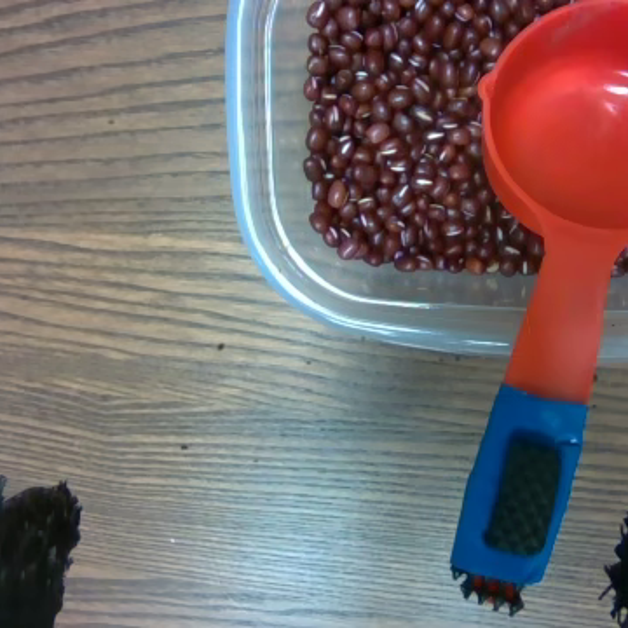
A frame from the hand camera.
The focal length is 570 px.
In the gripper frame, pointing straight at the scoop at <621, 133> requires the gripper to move up.
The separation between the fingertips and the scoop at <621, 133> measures 0.13 m.
